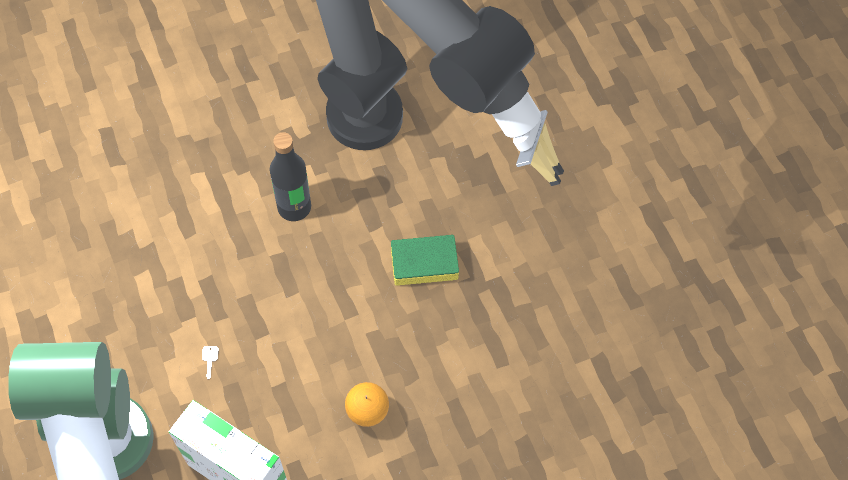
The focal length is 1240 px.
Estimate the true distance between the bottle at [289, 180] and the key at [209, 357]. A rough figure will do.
32 cm
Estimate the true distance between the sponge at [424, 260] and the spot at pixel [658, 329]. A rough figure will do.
41 cm
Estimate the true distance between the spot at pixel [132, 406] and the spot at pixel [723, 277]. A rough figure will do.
101 cm
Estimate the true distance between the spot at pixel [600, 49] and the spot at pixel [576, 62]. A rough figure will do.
6 cm
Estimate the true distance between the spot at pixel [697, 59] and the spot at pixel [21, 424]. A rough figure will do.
136 cm
